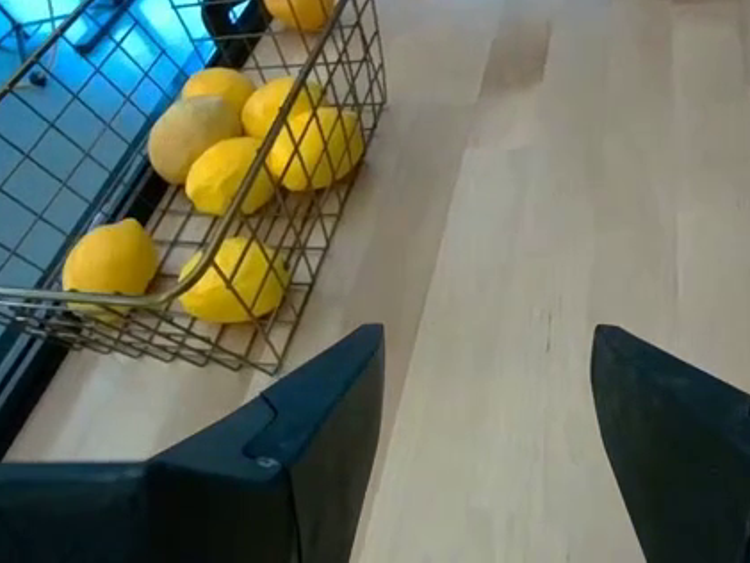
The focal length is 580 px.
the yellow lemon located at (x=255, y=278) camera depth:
339 mm
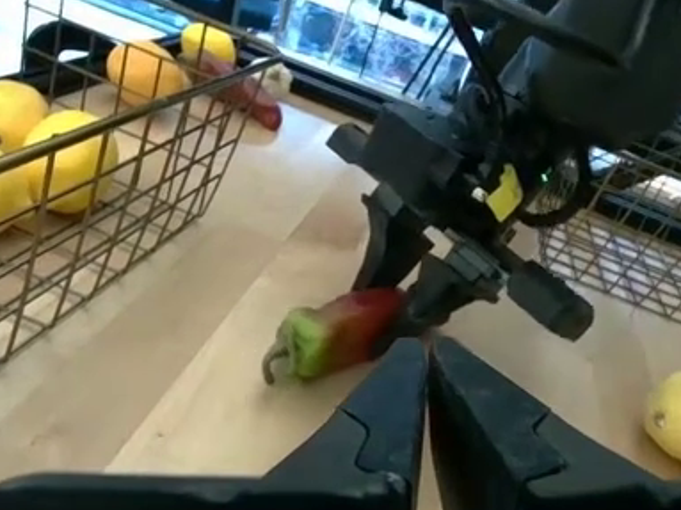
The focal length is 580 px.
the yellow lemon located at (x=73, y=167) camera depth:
339 mm
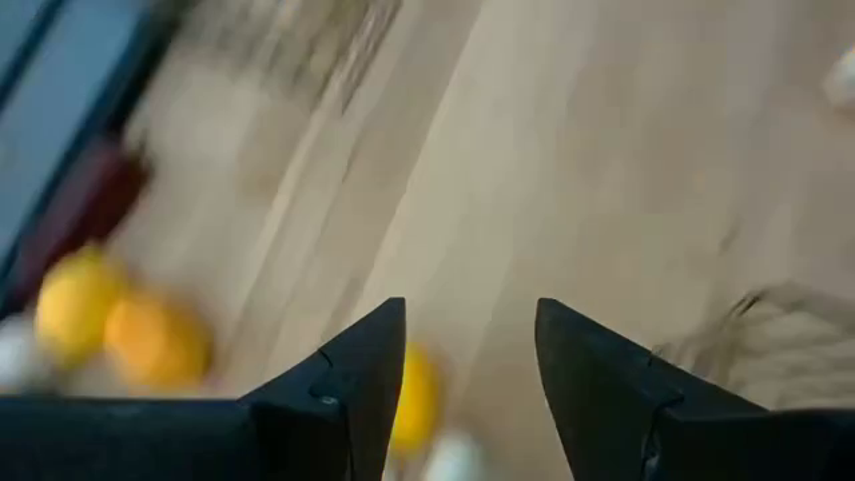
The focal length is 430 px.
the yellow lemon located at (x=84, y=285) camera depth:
285 mm
